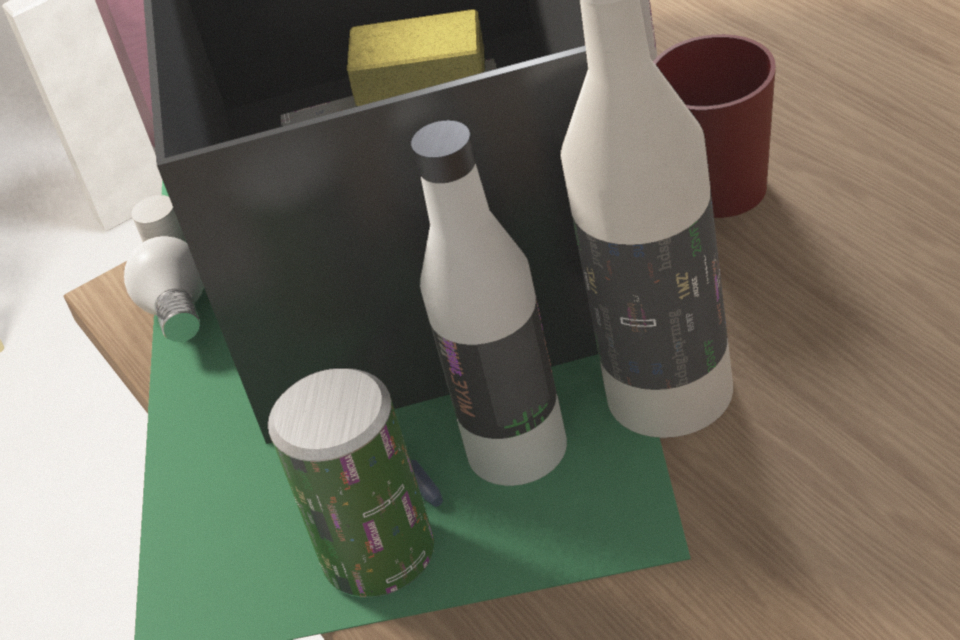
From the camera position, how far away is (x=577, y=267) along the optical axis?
39.46 inches

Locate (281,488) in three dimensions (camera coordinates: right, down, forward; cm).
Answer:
(-12.0, 10.2, 101.6)

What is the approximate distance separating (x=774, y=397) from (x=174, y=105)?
0.397 metres

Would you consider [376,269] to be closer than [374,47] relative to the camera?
Yes

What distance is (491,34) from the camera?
52.25 inches

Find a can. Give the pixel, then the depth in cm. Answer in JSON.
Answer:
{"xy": [353, 481], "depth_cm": 87.4}

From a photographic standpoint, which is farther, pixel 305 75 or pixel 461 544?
pixel 305 75

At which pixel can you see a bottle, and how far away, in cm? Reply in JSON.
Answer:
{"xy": [485, 319], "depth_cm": 89.6}

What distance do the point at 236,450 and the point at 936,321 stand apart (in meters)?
0.436

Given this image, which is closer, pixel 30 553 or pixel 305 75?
pixel 305 75

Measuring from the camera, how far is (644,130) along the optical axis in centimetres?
85.5

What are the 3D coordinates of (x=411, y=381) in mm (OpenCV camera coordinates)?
(-42, 38, 1036)

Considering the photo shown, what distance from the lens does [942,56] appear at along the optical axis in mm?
1212

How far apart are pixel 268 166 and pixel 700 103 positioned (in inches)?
13.77

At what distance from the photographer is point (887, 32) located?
4.088ft

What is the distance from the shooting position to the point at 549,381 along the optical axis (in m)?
0.956

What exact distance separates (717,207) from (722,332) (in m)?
0.177

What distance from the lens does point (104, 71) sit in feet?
8.587

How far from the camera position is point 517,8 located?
4.319ft
